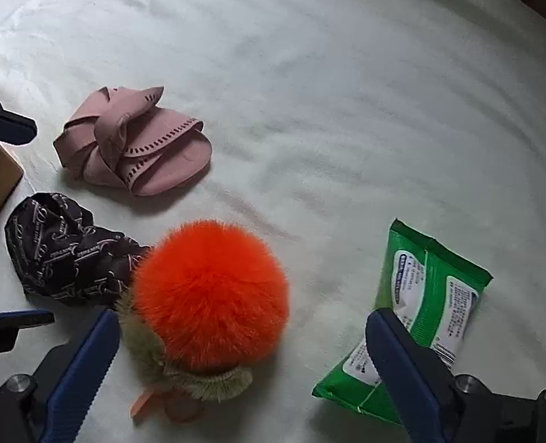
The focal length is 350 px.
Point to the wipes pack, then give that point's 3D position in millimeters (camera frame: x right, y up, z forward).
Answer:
[414, 307], at (68, -40, 151)

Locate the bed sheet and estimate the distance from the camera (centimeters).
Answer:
(295, 59), 27.3 centimeters

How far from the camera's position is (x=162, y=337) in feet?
0.405

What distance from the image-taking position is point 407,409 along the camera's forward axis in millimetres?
80

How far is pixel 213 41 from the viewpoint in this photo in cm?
28.4

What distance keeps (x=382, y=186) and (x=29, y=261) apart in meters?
0.226

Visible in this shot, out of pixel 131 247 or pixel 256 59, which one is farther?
pixel 256 59

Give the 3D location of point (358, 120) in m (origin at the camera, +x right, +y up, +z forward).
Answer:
(0.065, 0.075, 0.247)

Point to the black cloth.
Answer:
[65, 251]

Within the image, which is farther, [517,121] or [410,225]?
[517,121]

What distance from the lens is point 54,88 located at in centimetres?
26.1

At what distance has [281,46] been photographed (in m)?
0.281

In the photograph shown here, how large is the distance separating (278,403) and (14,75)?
396 millimetres

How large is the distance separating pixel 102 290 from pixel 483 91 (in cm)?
34.7

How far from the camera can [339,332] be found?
0.591 ft

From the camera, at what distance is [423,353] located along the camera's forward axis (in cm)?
8.8

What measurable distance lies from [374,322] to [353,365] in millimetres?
46

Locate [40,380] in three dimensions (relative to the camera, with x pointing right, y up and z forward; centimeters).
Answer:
(-5.8, -4.1, 6.6)

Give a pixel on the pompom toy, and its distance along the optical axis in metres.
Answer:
(211, 285), 0.133 metres

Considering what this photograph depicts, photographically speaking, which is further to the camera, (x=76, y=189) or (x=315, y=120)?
(x=315, y=120)

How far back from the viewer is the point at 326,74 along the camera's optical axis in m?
0.267
